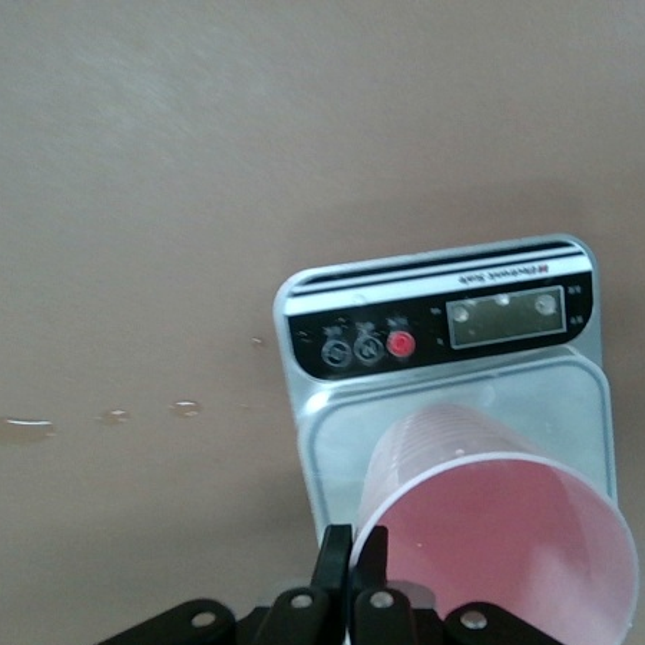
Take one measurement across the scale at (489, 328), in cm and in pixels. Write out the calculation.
Actual size: about 14.2 cm
Edge pixels: (293, 405), (599, 365)
Size in the image = sqrt((599 - 293)^2 + (405 - 365)^2) = 309 px
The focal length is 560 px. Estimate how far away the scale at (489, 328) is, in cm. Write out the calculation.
Depth = focal length * actual size / size in the image = 560 * 14.2 / 309 = 25.7 cm
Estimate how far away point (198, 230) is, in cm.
25.2
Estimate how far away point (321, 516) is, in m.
0.257
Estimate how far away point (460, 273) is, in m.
0.252
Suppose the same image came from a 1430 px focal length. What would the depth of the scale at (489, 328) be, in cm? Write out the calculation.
Depth = focal length * actual size / size in the image = 1430 * 14.2 / 309 = 65.7 cm
